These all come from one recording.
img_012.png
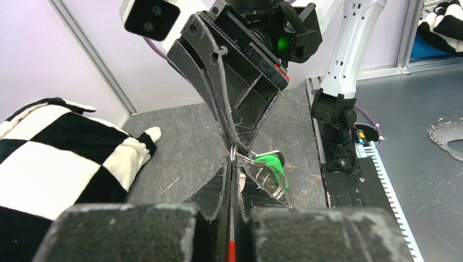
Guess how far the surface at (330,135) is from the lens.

~56.1 cm

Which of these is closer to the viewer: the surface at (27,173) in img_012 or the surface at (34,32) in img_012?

The surface at (27,173) in img_012

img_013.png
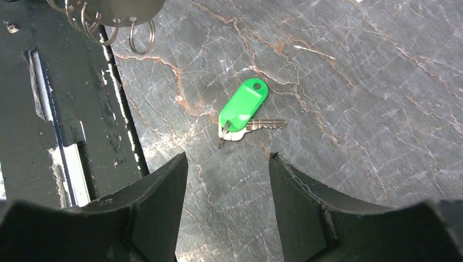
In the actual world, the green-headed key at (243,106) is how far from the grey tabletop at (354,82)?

~8.9 cm

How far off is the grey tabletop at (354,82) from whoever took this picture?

~18.1 cm

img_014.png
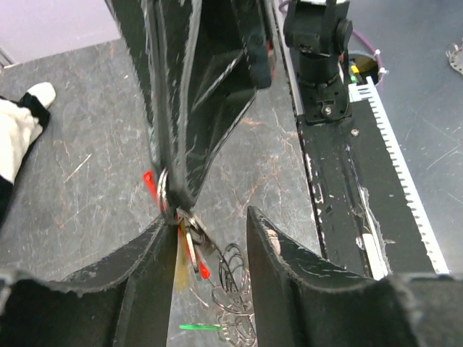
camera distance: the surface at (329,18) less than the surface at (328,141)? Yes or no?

Yes

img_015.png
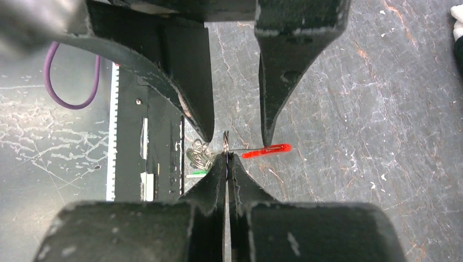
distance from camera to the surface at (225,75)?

~43.0 cm

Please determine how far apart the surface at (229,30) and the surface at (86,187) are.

~37.8 cm

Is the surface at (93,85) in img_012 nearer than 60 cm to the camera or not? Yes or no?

No

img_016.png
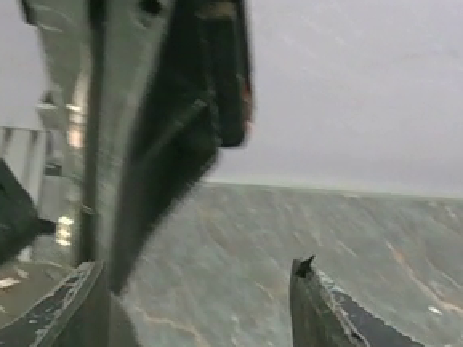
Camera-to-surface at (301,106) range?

~83.1 cm

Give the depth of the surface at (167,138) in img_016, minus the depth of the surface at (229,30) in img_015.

-22.2 cm

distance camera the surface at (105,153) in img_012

~58.5 cm

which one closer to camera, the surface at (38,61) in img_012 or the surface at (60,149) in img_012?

The surface at (60,149) in img_012

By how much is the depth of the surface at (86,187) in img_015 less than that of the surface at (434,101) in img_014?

7.9 cm

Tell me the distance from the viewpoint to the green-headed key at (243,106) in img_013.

~18.0 cm

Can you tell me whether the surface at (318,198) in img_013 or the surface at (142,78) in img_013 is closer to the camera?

The surface at (318,198) in img_013

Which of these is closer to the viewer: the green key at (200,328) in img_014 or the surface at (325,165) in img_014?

The green key at (200,328) in img_014

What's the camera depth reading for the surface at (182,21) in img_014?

~11.3 cm

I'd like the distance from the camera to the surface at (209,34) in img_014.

~14.4 cm

